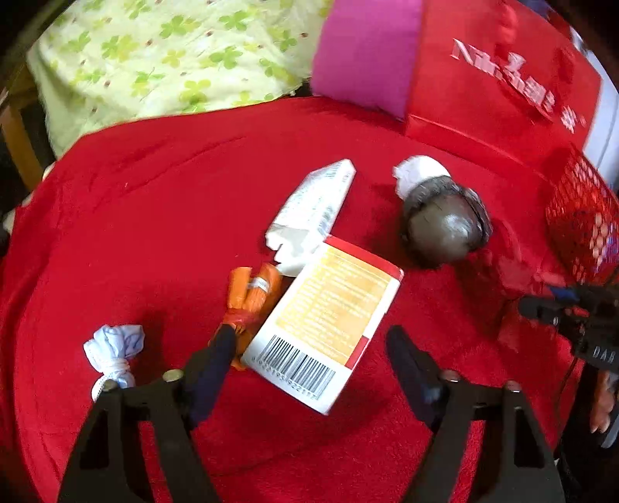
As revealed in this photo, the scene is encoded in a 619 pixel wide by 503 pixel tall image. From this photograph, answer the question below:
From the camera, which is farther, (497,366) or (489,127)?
(489,127)

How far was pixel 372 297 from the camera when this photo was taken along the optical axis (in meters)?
0.11

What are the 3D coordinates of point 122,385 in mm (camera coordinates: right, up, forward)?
(-133, -85, 114)

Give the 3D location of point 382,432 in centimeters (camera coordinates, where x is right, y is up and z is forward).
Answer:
(4.5, -10.1, 11.4)

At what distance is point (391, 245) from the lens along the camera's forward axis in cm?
19.4

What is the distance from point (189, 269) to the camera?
0.621 ft

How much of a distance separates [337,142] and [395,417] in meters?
0.33

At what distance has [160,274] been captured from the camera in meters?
0.19

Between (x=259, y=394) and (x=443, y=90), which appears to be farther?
(x=443, y=90)

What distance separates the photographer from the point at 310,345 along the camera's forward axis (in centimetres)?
10.4

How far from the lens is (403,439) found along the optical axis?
0.361 ft

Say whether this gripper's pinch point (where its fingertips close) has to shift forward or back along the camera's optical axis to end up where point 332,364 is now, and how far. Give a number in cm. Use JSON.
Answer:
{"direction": "back", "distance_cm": 3.1}

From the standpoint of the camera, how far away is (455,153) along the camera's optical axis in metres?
0.30

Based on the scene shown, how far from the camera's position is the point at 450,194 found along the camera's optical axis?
0.15m

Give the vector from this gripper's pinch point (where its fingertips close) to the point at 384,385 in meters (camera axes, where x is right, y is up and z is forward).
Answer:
(0.048, -0.041, 0.002)

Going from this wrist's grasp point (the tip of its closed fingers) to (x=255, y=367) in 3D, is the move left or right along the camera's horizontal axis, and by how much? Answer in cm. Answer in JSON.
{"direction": "left", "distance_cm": 2.5}

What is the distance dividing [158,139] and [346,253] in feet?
1.49

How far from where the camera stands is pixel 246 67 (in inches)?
20.14

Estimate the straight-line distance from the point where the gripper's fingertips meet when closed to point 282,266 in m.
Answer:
0.06

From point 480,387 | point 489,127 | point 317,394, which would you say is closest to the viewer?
point 480,387

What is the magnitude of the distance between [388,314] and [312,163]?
0.658ft

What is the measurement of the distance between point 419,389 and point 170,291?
0.629ft

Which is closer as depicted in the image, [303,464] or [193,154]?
[303,464]

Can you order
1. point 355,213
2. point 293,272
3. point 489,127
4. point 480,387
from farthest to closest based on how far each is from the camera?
point 489,127 > point 355,213 > point 293,272 > point 480,387

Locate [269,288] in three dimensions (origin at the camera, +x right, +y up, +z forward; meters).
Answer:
(-0.026, -0.014, 0.150)

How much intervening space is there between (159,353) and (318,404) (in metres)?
0.13

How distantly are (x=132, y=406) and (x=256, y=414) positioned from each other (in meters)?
0.09
